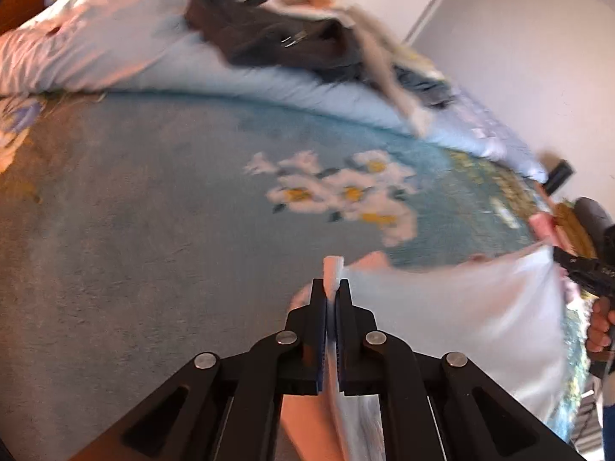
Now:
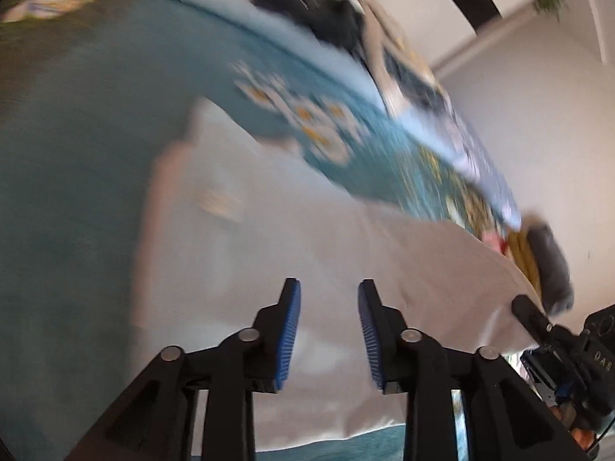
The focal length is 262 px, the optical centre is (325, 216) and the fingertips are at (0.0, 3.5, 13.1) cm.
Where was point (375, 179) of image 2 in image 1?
[442, 230]
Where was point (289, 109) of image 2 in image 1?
[335, 196]
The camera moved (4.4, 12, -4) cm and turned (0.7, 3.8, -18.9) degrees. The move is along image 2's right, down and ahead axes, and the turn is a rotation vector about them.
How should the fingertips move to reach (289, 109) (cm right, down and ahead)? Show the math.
Match in image 1: (335, 196)
Lens distortion: too large to triangulate
Depth by eye ~ 30.9 cm
Right of the camera ~ -4.6 cm
Down from the camera ~ -13.6 cm
Offset = (right, down, depth) - fingertips = (-4.6, -13.6, 30.9) - (0.0, 3.5, 13.1) = (-4.6, -17.1, 17.8) cm
Is that point where the fingertips would close? no
